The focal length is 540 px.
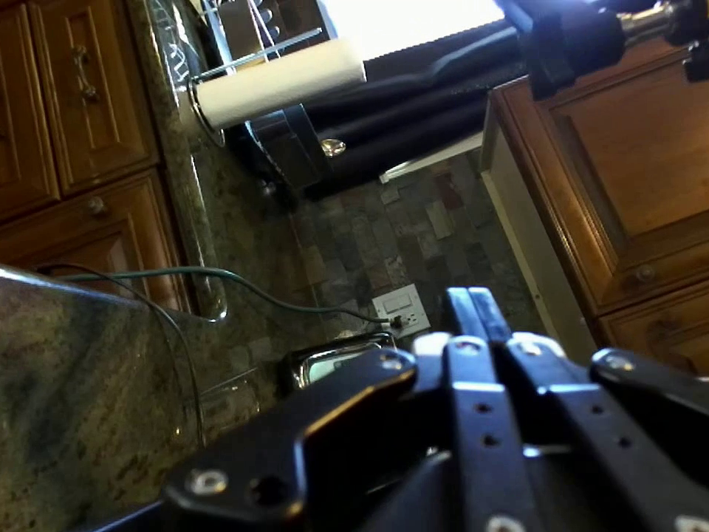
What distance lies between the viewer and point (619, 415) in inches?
3.72

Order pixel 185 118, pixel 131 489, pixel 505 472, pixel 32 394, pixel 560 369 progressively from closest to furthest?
pixel 505 472 → pixel 560 369 → pixel 32 394 → pixel 131 489 → pixel 185 118

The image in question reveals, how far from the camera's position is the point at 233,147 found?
1.076 metres

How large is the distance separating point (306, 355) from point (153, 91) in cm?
46.8

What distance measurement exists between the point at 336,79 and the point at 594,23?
0.757 meters

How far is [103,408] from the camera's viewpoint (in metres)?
0.394

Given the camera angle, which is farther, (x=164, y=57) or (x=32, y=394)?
(x=164, y=57)

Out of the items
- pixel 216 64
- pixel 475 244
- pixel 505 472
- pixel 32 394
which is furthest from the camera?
pixel 475 244

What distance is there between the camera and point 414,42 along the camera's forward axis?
139.2cm

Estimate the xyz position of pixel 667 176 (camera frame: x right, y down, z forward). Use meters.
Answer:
(0.524, -0.151, 0.898)

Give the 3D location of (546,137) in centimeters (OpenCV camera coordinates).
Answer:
(34.0, -22.7, 95.1)

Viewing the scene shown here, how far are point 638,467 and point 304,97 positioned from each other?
0.951m

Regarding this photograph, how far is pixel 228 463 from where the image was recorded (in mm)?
90

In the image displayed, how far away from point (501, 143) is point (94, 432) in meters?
0.902

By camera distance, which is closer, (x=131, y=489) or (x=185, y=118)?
(x=131, y=489)

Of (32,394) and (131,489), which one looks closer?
(32,394)

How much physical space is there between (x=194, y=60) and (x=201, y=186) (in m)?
0.324

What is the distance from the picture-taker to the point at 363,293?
1.342 m

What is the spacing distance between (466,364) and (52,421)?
1.038 feet

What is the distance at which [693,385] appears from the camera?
0.363ft

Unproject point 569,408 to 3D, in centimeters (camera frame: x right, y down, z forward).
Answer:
(3.9, 2.6, 9.6)

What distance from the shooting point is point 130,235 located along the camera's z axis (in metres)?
0.783

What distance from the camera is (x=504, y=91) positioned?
3.228 feet
